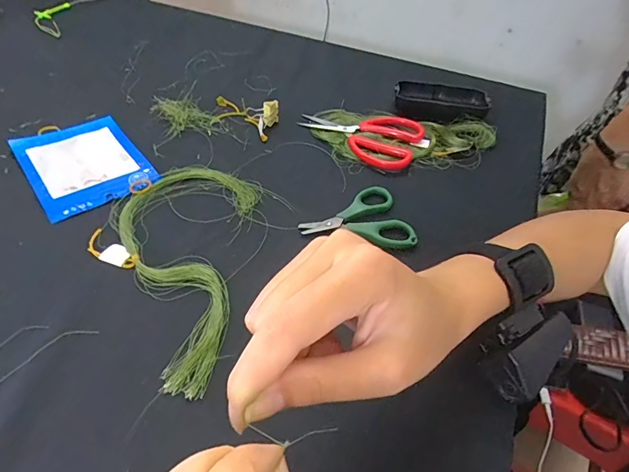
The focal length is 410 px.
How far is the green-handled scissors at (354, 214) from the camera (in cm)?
37.6
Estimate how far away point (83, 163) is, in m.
0.405
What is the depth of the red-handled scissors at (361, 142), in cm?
47.9
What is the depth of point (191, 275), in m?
0.327
